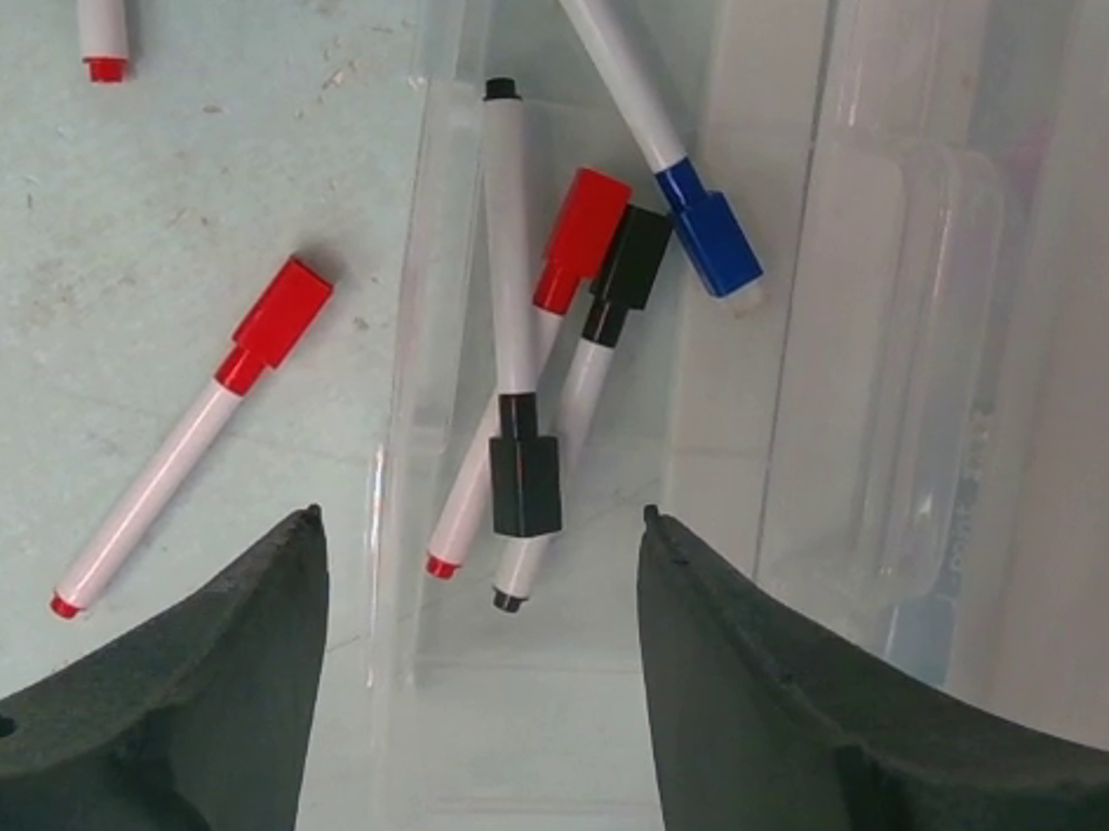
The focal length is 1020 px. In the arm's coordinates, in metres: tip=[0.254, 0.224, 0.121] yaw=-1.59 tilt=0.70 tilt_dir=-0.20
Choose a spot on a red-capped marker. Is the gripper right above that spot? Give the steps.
Red-capped marker: at (287, 308)
Going straight down, the gripper lands at: (416, 392)
Gap right in the picture ≈ -0.030 m
Gap up in the picture ≈ 0.022 m
Picture right, in the arm's axes = (cos(yaw), sin(yaw)) = (cos(-1.59), sin(-1.59)) = (-0.019, -1.000)
Picture up, in the arm's axes = (-sin(yaw), cos(yaw)) = (1.000, -0.019)
Move = gap right × picture right + gap up × picture up = -0.030 × (-0.019, -1.000) + 0.022 × (1.000, -0.019) = (0.023, 0.030) m
Target = tip + move = (0.254, 0.224) + (0.023, 0.030) = (0.277, 0.254) m
Distance to move = √(0.023² + 0.030²) = 0.038 m
Lined up (within 0.02 m)? 0.038 ≥ 0.02, so no
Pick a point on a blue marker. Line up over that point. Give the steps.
Blue marker: at (708, 226)
Going straight down, the gripper lands at: (416, 392)
Gap right in the picture ≈ 0.067 m
Gap up in the picture ≈ 0.042 m
Picture right, in the arm's axes = (cos(yaw), sin(yaw)) = (cos(-1.59), sin(-1.59)) = (-0.019, -1.000)
Picture up, in the arm's axes = (-sin(yaw), cos(yaw)) = (1.000, -0.019)
Move = gap right × picture right + gap up × picture up = 0.067 × (-0.019, -1.000) + 0.042 × (1.000, -0.019) = (0.041, -0.068) m
Target = tip + move = (0.254, 0.224) + (0.041, -0.068) = (0.295, 0.156) m
Distance to move = √(0.041² + (-0.068)²) = 0.079 m
Lined up to begin with (within 0.02 m)? 0.079 ≥ 0.02, so no
